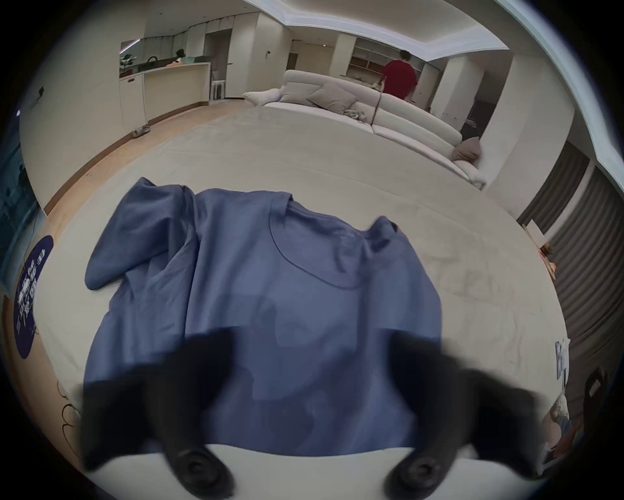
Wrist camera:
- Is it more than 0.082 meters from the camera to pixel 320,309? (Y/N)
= Y.
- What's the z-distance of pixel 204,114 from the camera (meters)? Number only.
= 2.103
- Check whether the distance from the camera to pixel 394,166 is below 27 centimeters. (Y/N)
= N.
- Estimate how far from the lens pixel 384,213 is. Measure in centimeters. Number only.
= 27.7
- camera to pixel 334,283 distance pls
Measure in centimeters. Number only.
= 17.3
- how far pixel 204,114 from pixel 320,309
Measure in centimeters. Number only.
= 346.5
